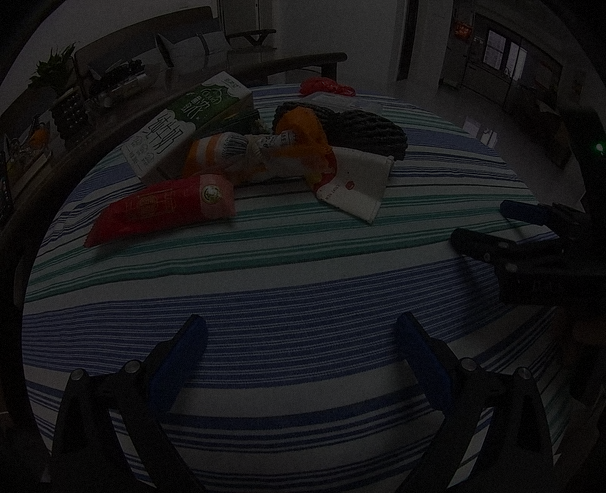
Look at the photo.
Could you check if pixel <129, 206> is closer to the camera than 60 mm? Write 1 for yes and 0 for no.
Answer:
0
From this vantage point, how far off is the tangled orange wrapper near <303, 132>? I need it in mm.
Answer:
137
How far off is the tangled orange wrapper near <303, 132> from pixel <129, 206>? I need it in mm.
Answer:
131
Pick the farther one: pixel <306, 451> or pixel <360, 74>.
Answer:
pixel <360, 74>
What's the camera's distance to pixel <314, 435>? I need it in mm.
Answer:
83
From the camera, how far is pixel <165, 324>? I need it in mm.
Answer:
111
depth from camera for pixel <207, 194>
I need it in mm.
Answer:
139
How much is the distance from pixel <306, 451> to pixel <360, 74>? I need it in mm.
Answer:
2769
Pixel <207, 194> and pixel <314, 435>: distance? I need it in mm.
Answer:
150
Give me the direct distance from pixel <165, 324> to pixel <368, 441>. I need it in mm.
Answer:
123
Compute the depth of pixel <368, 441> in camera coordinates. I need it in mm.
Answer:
79
